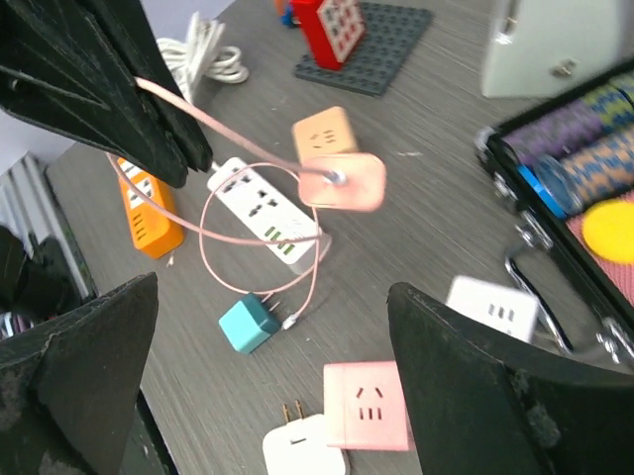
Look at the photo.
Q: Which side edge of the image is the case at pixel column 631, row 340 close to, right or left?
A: right
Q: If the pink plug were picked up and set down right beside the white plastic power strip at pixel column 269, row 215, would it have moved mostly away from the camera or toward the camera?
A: away from the camera
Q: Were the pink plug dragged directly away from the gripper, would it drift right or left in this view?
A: right
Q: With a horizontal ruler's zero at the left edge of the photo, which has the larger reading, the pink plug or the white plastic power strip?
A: the pink plug
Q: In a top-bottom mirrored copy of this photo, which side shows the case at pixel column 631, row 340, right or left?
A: right
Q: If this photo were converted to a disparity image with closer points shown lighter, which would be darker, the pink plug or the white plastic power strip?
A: the white plastic power strip
